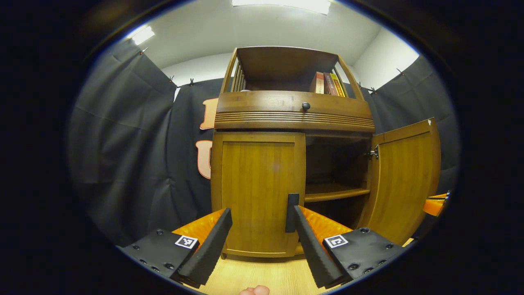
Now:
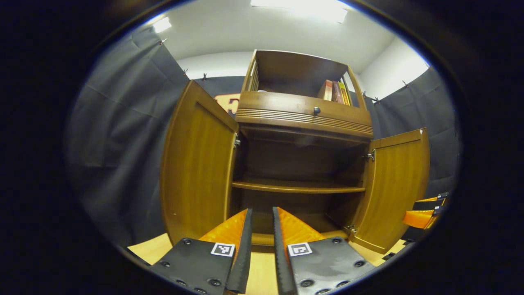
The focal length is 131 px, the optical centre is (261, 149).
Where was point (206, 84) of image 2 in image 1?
[193, 89]
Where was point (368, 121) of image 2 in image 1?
[367, 113]
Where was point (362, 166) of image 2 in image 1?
[365, 165]
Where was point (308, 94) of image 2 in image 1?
[298, 89]
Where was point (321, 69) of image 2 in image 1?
[309, 62]
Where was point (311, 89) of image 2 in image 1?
[301, 83]
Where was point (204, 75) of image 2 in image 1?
[191, 80]
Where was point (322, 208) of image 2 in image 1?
[326, 210]
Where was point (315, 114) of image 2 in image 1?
[305, 110]
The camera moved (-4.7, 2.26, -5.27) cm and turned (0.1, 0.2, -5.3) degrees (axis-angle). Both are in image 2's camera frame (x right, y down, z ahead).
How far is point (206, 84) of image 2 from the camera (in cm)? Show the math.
In image 1: (193, 89)
Lens distortion: too large to triangulate
Depth by eye ≈ 105.7 cm
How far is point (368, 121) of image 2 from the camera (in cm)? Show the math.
In image 1: (367, 113)
Lens distortion: too large to triangulate
Depth by eye ≈ 41.3 cm
